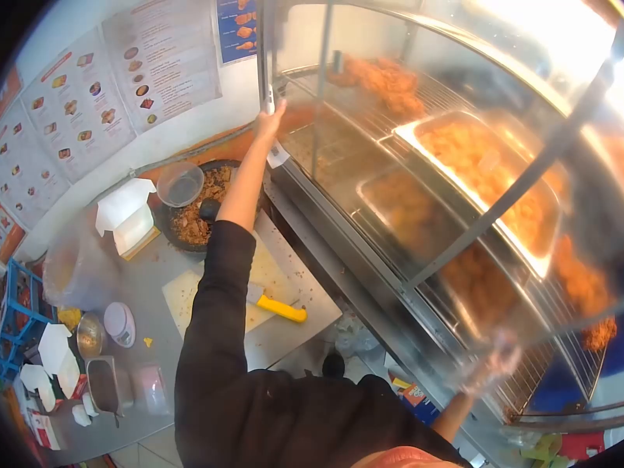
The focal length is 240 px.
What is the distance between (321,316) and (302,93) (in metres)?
0.588

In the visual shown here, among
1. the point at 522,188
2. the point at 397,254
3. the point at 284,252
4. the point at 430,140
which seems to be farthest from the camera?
the point at 284,252

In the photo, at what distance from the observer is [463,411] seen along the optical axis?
275 millimetres

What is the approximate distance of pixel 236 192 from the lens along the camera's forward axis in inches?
14.47

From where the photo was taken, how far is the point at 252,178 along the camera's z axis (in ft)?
1.298

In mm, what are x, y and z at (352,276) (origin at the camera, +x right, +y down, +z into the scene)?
(111, 117, 652)

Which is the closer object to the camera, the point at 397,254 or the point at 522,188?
the point at 522,188

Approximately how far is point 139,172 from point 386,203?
31.37 inches

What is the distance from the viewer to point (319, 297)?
638mm

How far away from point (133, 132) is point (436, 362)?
1.131m

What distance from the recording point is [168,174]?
0.731 m

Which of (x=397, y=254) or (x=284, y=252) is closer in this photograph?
(x=397, y=254)

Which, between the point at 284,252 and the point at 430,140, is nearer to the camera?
the point at 430,140

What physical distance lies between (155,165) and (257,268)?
51.5 cm

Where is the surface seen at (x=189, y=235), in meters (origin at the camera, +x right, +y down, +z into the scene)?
(-0.379, 0.002, 0.671)

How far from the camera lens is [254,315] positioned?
0.588 metres

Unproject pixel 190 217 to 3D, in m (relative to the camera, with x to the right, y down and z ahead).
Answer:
(-0.394, -0.055, 0.706)

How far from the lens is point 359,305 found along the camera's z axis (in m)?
0.627

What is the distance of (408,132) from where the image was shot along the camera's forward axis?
327mm

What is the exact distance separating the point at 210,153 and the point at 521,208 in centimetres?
93.2

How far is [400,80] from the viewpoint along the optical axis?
0.466 meters

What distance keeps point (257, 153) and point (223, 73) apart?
42.1cm

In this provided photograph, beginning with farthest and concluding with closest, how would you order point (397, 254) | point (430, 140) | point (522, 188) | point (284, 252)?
1. point (284, 252)
2. point (397, 254)
3. point (430, 140)
4. point (522, 188)
